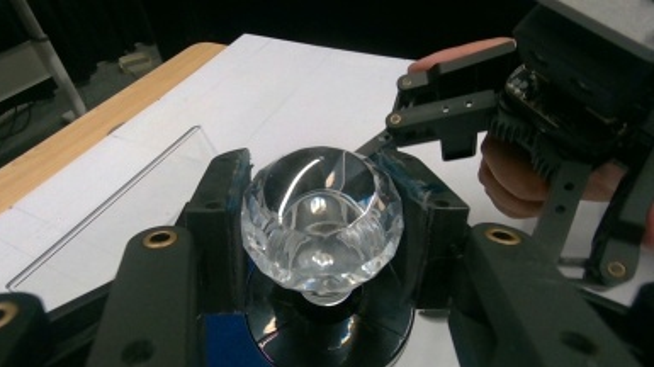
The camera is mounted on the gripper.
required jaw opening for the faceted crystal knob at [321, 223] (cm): 4.0
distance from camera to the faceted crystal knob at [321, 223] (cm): 9.3
